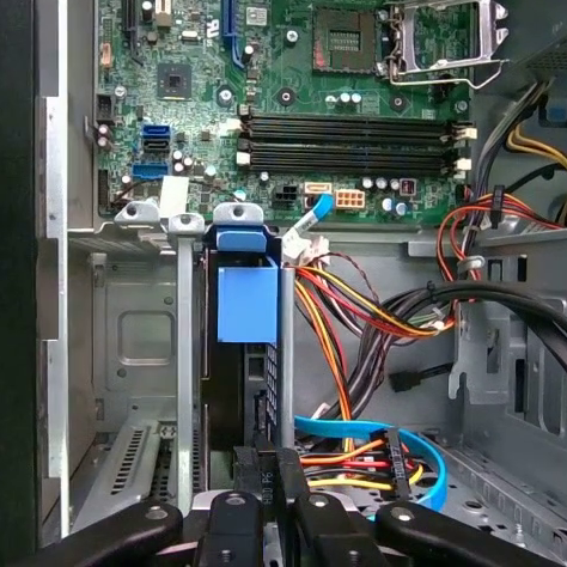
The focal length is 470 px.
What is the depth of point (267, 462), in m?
0.148
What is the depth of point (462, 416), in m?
0.337
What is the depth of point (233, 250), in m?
0.168
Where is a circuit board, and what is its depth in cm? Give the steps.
Position in the image: (180, 73)
Edge pixels: (97, 103), (468, 110)
Size in pixels = sqrt((468 - 97)^2 + (110 - 103)^2) = 371 px
Actual size: about 24.4 cm
Depth = focal length * actual size / size in pixels = 470 * 24.4 / 371 = 30.9 cm
